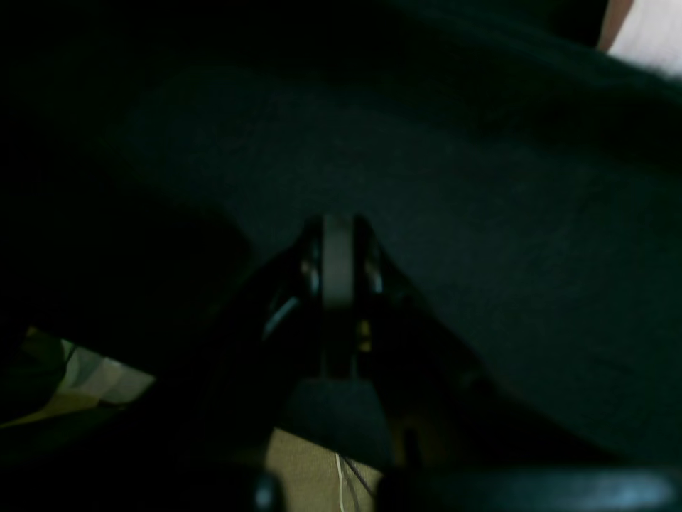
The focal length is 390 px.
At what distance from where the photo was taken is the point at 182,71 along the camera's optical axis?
16.6 centimetres

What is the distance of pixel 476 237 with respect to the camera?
0.503 ft

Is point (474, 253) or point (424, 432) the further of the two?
point (474, 253)

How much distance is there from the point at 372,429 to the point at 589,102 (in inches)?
6.01

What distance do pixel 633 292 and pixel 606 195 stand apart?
0.04 meters

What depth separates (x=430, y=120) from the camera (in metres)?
0.15

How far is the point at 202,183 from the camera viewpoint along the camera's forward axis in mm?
167

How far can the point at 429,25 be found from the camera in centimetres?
15.2

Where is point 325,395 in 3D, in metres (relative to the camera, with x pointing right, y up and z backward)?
(-0.006, -0.058, -0.161)

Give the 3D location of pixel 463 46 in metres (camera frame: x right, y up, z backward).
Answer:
(0.047, 0.081, -0.150)

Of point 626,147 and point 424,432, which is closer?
point 424,432

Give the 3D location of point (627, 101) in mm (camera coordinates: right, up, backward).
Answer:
(107, 58, -145)

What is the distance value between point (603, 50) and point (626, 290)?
3.56 inches

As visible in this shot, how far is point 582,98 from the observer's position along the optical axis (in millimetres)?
147

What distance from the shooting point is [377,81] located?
15.5 cm

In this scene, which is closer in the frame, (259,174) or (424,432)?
(424,432)

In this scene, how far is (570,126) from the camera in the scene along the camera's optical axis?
14.8cm

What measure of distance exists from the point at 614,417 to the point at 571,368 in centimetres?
2.5

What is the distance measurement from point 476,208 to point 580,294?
0.05m

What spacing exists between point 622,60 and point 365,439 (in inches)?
6.96

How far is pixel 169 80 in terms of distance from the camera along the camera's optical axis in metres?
0.17
